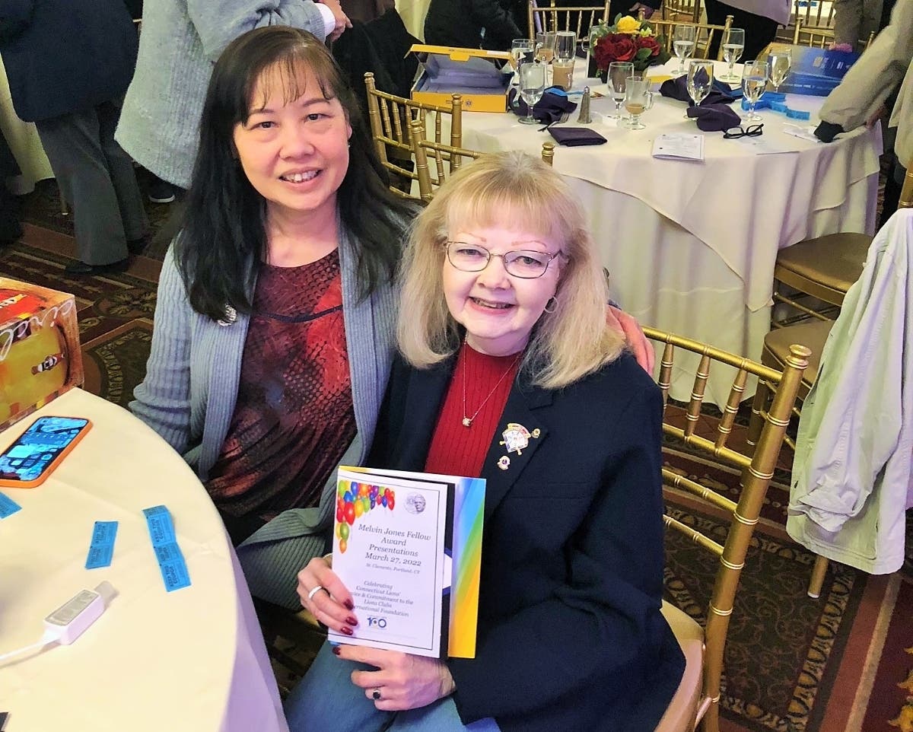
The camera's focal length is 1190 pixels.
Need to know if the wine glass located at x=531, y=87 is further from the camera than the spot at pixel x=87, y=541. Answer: Yes
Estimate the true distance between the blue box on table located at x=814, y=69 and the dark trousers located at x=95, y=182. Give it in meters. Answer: Around 2.494 m, point to point.
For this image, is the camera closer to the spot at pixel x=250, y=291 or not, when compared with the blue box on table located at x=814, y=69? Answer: Yes
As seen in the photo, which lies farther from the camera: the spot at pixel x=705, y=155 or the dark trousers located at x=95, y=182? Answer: I think the dark trousers located at x=95, y=182.
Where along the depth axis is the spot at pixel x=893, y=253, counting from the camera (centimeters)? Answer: It's about 259.6 cm away.
